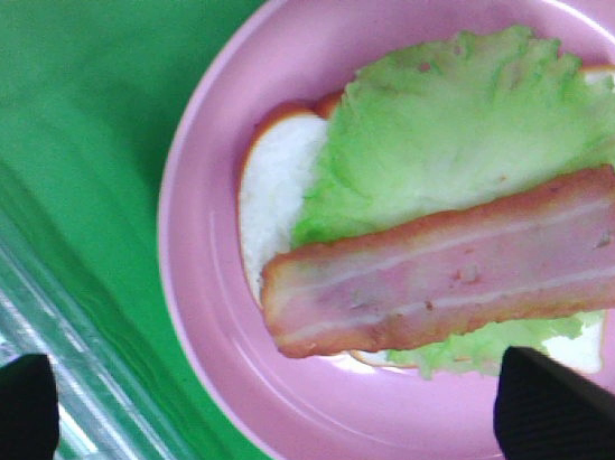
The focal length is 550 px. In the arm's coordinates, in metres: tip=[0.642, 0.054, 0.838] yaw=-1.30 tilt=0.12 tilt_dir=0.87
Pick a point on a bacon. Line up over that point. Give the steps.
Bacon: pixel (457, 274)
Going straight down, the gripper lands at: (286, 278)
Error right in the picture ~ 0.057 m
Error up in the picture ~ 0.005 m
Picture right, in the arm's axes = (cos(yaw), sin(yaw)) = (cos(-1.30), sin(-1.30)) = (0.267, -0.964)
Picture up, in the arm's axes = (-sin(yaw), cos(yaw)) = (0.964, 0.267)
Move = error right * picture right + error up * picture up = 0.057 * (0.267, -0.964) + 0.005 * (0.964, 0.267) = (0.020, -0.054) m
Goal = tip + move = (0.642, 0.054) + (0.020, -0.054) = (0.662, 0.000) m
Distance to move = sqrt(0.020**2 + (-0.054)**2) = 0.058 m
Already lined up (within 0.02 m)? 0.058 >= 0.02, so no
